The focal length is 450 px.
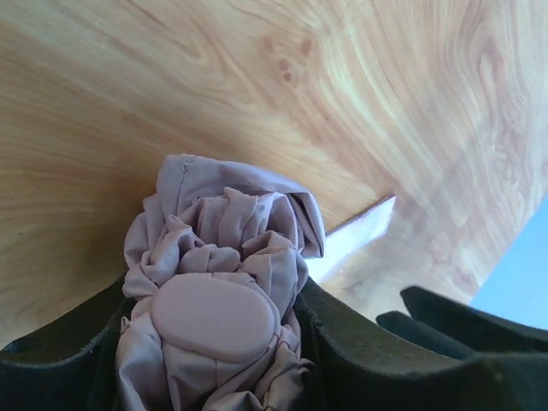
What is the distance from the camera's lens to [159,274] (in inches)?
3.79

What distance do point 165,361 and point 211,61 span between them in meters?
0.082

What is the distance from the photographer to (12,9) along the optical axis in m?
0.081

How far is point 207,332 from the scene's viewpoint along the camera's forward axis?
85 millimetres

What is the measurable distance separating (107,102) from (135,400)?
69mm

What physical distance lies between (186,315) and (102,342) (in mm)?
18

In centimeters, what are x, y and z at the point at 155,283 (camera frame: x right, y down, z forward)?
(-2.7, 1.7, 9.7)

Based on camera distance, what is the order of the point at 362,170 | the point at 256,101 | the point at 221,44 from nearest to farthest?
1. the point at 221,44
2. the point at 256,101
3. the point at 362,170

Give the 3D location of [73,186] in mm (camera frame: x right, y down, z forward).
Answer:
(-52, -5, 111)

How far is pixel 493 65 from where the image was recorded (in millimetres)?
287

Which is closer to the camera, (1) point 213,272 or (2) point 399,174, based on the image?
(1) point 213,272

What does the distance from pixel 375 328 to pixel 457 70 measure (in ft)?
0.675

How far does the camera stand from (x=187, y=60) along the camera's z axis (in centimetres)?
11.8

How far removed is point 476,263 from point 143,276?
58.0 cm

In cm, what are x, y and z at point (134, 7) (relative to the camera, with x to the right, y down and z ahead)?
(-3.2, -4.6, 10.0)

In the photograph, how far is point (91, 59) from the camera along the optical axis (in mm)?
98

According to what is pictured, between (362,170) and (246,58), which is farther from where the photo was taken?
(362,170)

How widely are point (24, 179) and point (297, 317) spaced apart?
71 mm

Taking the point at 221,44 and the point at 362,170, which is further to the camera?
the point at 362,170

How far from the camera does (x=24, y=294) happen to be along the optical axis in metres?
0.115

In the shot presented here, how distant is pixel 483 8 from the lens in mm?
235

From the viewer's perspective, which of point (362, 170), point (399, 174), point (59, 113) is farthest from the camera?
point (399, 174)

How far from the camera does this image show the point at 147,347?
8.1 cm
